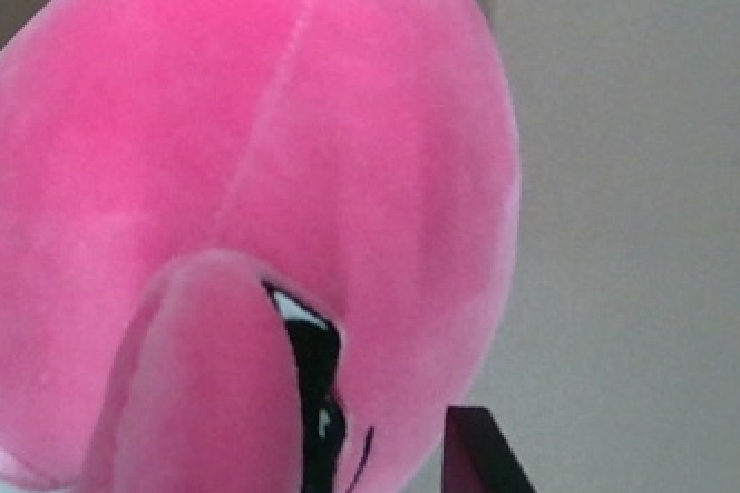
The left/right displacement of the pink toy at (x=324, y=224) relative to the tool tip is 2.5 cm to the right.
